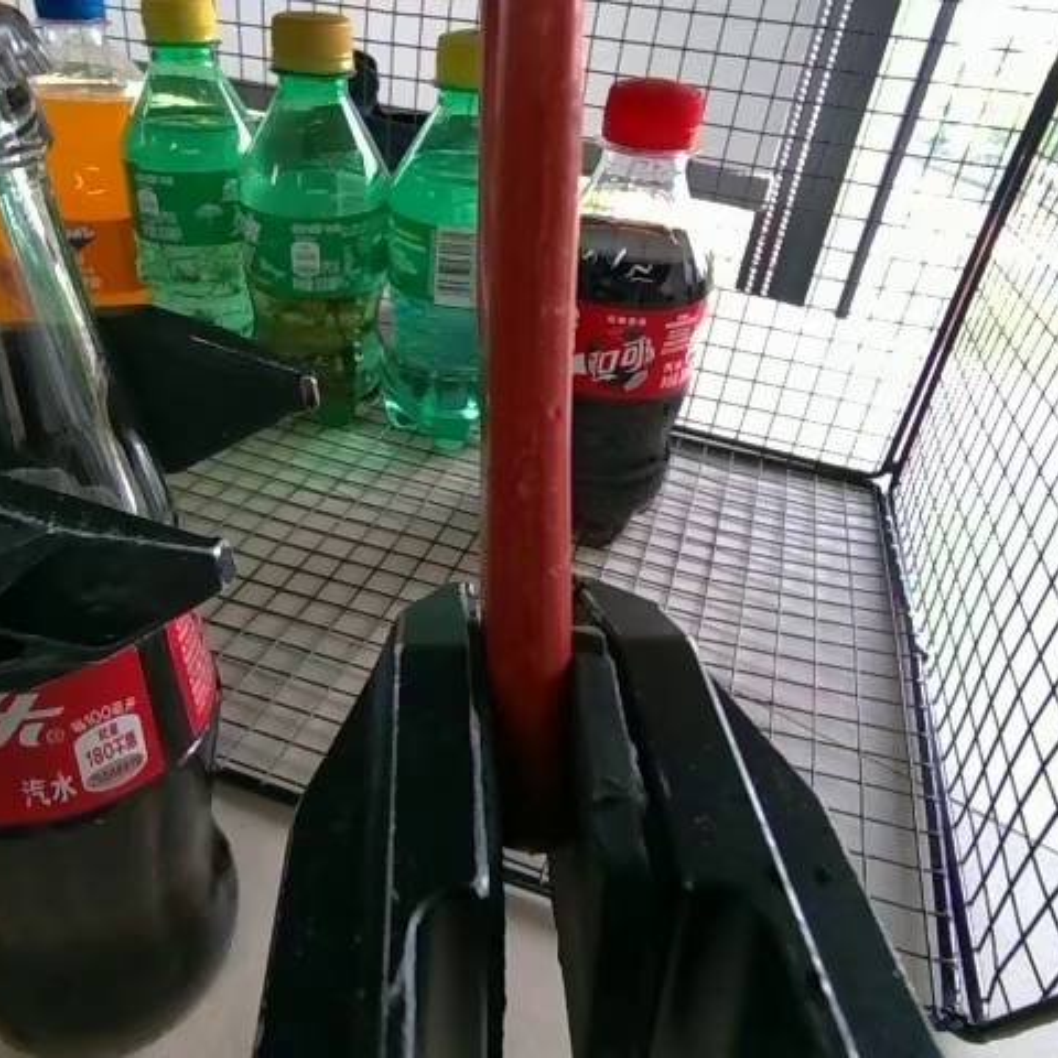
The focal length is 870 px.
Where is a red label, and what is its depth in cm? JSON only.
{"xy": [633, 351], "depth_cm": 27.6}
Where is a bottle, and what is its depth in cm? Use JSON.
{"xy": [314, 181], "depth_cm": 32.7}
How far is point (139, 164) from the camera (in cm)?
35.3
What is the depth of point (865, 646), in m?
0.29
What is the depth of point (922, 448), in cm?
37.0
